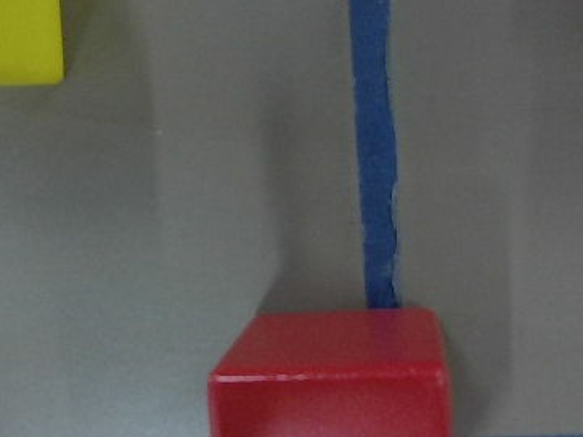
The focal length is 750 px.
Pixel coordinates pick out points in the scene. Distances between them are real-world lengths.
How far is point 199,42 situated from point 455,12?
63 mm

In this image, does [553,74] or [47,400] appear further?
[47,400]

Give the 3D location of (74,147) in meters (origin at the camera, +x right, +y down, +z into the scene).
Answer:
(-0.056, -0.018, 0.198)

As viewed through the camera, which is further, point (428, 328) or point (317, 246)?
point (317, 246)

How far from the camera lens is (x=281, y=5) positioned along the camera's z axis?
0.19 m

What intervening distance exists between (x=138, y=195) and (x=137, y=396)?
0.06 meters

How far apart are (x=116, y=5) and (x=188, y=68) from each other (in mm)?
23

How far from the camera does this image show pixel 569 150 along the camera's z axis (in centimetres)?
18.3

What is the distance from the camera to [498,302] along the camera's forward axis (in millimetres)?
190

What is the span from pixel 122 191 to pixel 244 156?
0.03 metres

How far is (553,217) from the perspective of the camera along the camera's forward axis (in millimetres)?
185

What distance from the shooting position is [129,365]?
204 millimetres

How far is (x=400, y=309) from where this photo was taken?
193 millimetres

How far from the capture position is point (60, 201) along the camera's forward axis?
0.658 feet

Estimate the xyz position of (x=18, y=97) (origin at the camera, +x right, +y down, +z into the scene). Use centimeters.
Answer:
(-7.1, -3.1, 19.8)

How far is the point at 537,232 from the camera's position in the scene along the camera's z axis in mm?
186

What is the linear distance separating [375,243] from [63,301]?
0.282ft

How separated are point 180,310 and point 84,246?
0.03 m

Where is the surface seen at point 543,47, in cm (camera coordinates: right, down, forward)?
(6.1, -4.1, 18.1)

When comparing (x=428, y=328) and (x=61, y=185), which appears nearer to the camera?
(x=428, y=328)

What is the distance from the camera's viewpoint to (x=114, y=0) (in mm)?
191
